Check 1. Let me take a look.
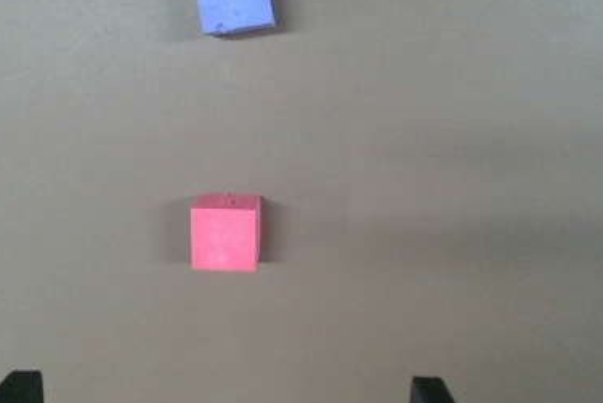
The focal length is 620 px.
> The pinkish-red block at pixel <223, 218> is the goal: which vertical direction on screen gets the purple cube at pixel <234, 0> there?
Down.
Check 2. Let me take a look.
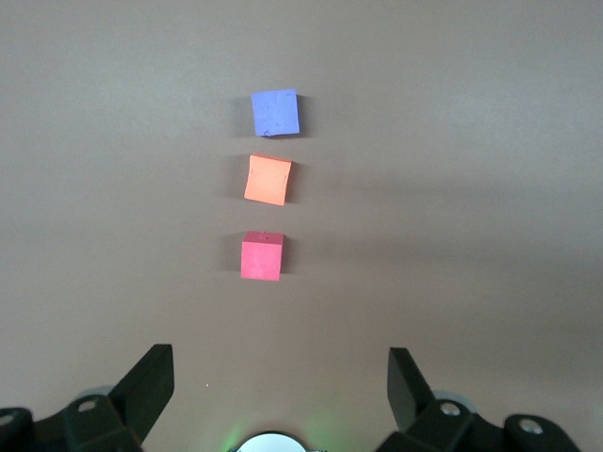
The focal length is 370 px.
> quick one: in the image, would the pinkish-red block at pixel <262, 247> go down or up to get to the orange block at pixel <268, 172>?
Up.
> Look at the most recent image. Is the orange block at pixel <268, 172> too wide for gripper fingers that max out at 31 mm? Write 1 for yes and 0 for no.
1
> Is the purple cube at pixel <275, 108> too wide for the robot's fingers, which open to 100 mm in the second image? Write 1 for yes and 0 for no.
0
